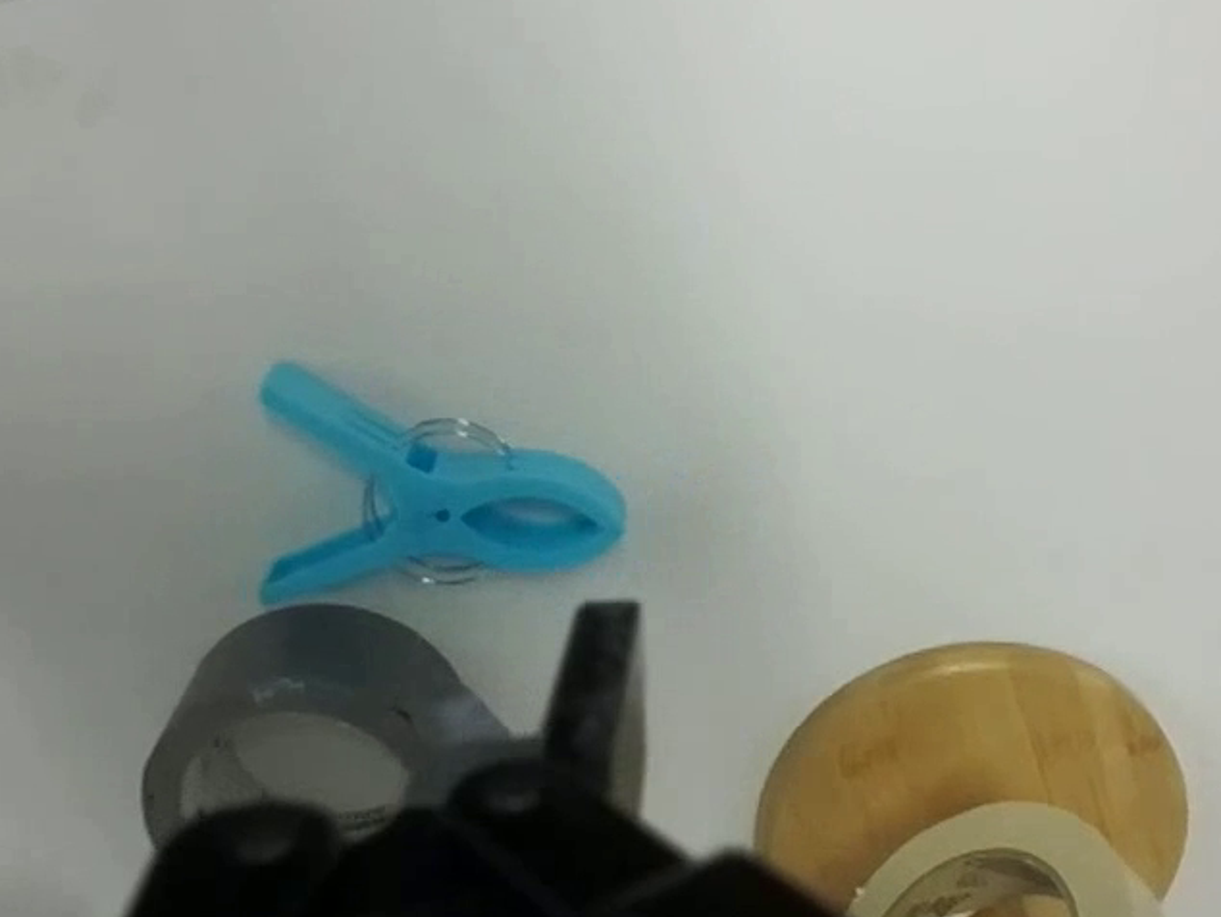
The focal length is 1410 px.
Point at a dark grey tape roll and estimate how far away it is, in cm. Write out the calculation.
Position in the image: (299, 688)
Edges: (168, 726), (493, 716)
Apparent size = sqrt((493 - 168)^2 + (726 - 716)^2) = 325 px
True size: about 10.6 cm
Distance from the camera = focal length * true size / apparent size = 1410 * 10.6 / 325 = 46.0 cm
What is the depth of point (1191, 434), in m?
0.49
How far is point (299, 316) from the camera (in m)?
0.46
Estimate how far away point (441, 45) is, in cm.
42.4
